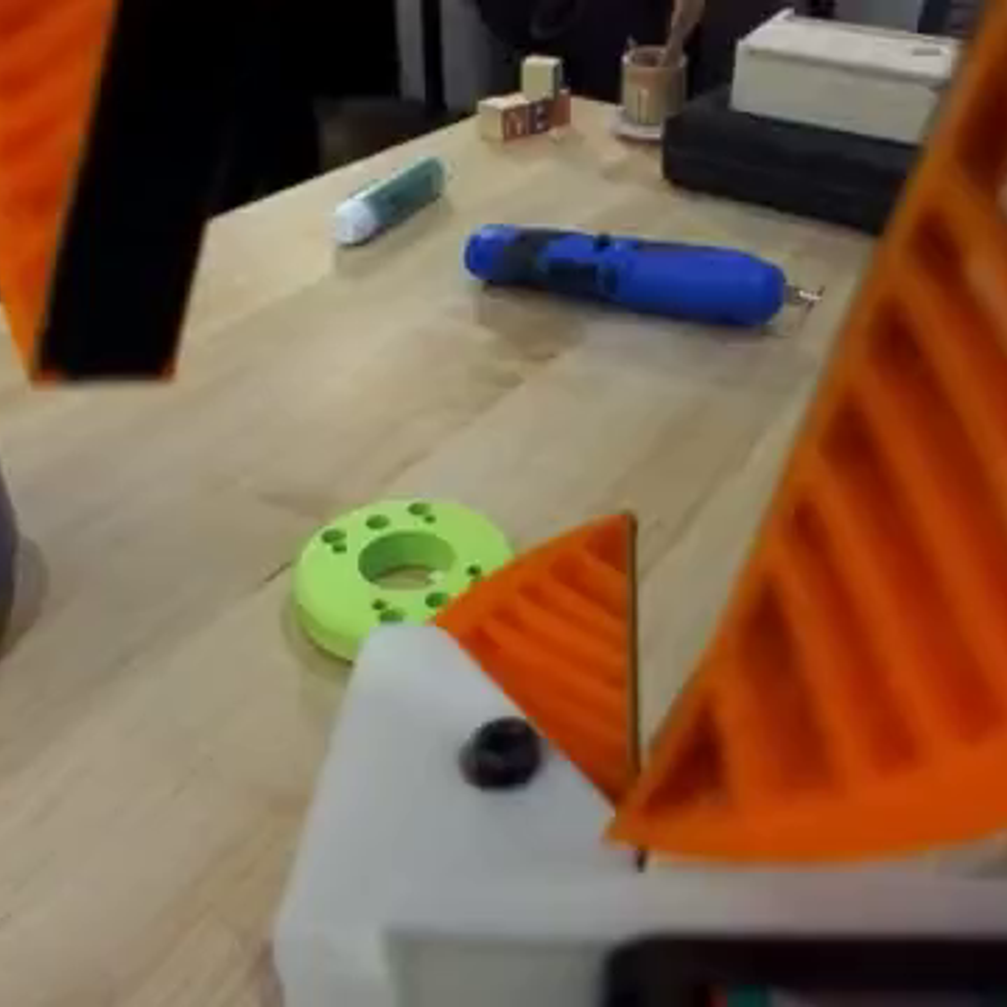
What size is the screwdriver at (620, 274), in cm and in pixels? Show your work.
Actual size: about 23.3 cm
Edges: (464, 257), (815, 296)
Size in the image = sqrt((815 - 464)^2 + (296 - 257)^2) = 353 px
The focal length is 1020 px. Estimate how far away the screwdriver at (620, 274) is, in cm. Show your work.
Distance from the camera = focal length * actual size / size in the image = 1020 * 23.3 / 353 = 67.3 cm
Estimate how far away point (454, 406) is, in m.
0.548
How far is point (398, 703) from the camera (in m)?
0.117
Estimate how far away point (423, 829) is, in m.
0.102
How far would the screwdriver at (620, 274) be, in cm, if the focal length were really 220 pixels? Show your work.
Distance from the camera = focal length * actual size / size in the image = 220 * 23.3 / 353 = 14.5 cm
